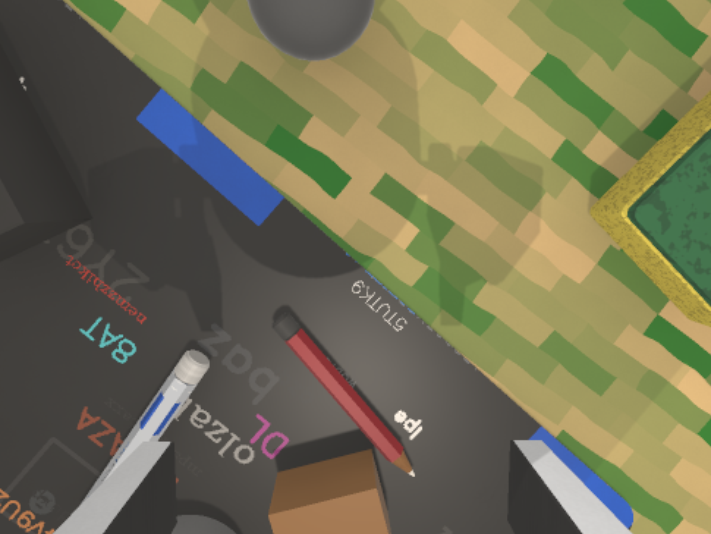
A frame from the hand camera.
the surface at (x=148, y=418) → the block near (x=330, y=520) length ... 7.8 centimetres.
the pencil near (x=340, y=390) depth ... 17.9 centimetres.
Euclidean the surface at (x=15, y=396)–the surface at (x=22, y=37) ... 13.9 centimetres.
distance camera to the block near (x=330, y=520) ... 16.7 centimetres.
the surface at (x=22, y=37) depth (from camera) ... 16.3 centimetres.
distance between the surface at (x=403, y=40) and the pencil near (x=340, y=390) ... 13.8 centimetres.
